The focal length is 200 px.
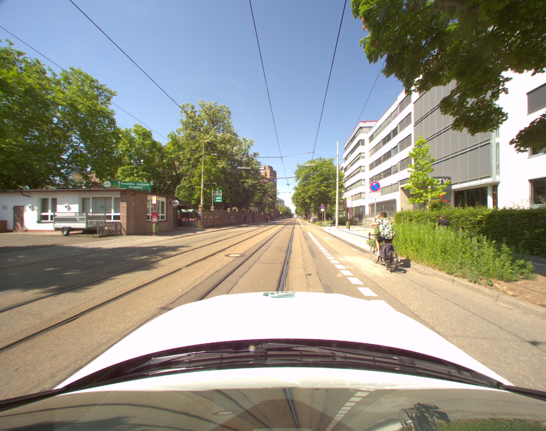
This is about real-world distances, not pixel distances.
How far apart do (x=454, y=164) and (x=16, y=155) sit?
38945 millimetres

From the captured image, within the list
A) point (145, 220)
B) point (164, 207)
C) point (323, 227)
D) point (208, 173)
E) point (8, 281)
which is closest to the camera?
point (8, 281)

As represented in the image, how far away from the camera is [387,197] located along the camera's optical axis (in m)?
37.5

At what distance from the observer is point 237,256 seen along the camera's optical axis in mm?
7561

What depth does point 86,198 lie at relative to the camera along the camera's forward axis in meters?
15.9

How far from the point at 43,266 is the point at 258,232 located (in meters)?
13.4

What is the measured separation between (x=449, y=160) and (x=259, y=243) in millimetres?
22810

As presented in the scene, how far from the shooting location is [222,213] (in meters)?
31.7

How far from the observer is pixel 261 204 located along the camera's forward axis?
2816 inches

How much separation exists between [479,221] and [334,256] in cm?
785

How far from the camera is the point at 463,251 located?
18.9 ft

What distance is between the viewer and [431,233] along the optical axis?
7.02 meters

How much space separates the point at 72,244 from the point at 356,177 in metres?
51.5

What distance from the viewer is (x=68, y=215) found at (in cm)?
1395

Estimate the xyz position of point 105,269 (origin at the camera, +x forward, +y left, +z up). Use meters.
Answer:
(5.83, 4.89, -1.56)

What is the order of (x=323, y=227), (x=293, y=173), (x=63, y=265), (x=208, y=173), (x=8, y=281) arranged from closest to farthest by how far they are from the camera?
1. (x=8, y=281)
2. (x=63, y=265)
3. (x=323, y=227)
4. (x=208, y=173)
5. (x=293, y=173)

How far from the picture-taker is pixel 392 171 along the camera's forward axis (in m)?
35.7

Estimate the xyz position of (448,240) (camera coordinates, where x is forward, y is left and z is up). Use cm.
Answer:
(629, -528, -81)

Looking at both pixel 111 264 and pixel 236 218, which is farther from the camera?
pixel 236 218

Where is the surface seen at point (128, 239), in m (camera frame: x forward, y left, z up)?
(12.95, 9.38, -1.59)

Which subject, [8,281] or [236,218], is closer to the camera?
[8,281]

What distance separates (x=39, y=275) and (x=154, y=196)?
11.6 m

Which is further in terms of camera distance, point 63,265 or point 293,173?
point 293,173
